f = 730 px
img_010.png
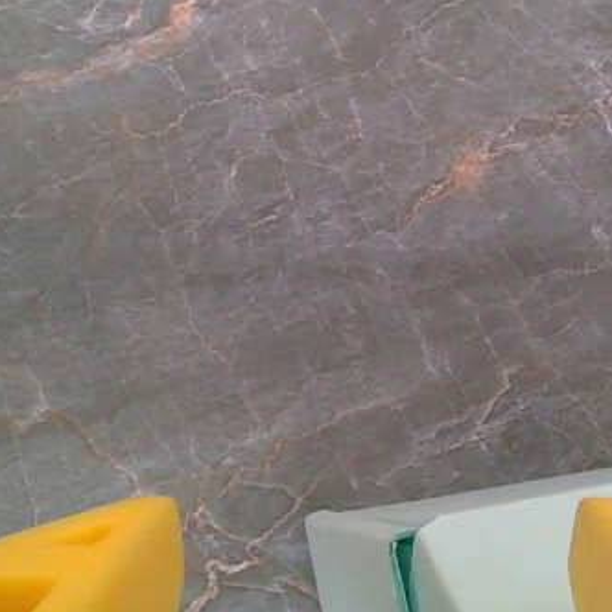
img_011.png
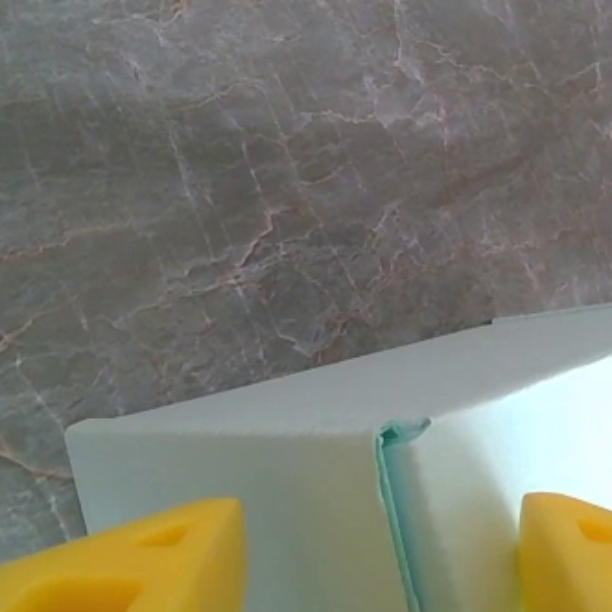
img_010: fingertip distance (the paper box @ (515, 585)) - 3.6 cm
